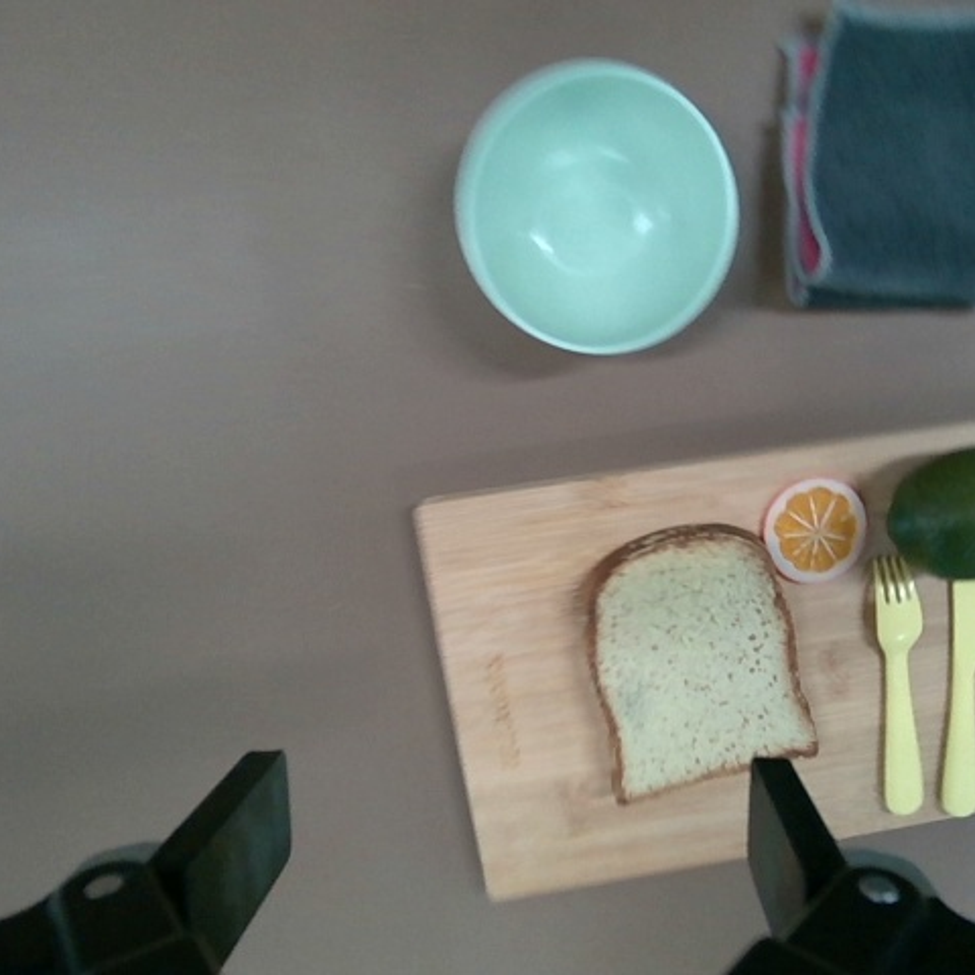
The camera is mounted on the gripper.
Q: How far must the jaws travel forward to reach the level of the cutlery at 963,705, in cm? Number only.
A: 27.0
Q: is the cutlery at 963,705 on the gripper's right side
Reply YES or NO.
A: YES
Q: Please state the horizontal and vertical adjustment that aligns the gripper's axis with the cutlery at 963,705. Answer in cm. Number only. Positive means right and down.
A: (23.3, 9.5)
